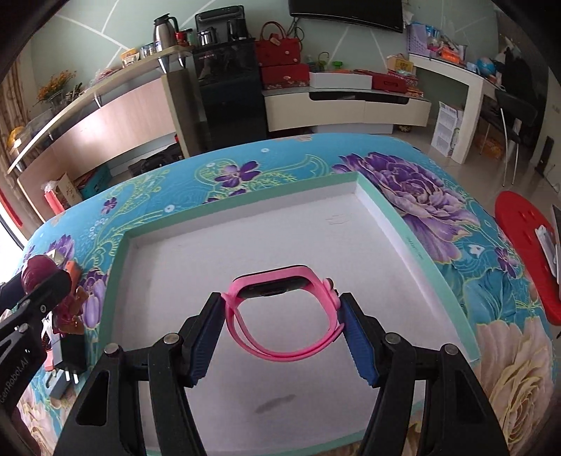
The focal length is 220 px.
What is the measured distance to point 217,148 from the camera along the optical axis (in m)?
1.135

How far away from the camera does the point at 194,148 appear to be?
0.994 metres

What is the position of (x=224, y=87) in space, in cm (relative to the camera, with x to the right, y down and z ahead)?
(-28.3, -79.7, 88.4)

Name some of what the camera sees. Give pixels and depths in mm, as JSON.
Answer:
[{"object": "bendy watch", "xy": [284, 316], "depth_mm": 161}]

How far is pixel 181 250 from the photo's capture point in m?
0.216

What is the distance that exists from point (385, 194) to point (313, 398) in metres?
0.236

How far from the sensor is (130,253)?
0.211 m

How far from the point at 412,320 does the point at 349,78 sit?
1.415 m

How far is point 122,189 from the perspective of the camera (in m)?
0.315

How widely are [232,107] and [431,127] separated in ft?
5.714

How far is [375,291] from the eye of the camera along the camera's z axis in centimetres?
16.5

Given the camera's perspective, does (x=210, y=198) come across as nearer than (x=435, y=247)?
No

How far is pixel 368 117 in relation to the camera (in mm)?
1175

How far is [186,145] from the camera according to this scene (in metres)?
0.850

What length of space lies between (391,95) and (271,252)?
60.75 inches

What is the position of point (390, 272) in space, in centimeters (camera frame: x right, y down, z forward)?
(10.0, 2.8, 17.5)

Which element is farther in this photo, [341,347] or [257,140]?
[257,140]

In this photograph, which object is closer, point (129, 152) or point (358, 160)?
point (358, 160)
